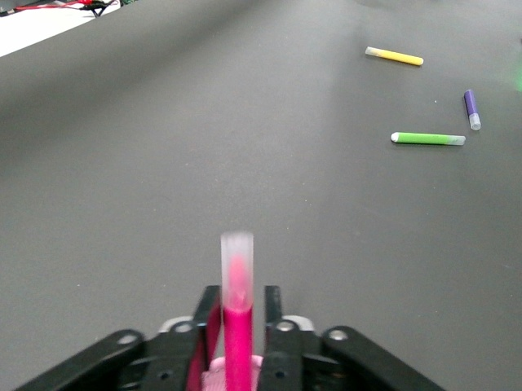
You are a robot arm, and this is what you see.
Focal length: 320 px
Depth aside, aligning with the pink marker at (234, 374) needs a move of 0.003m to the left and 0.016m down.
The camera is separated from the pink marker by 0.143m.
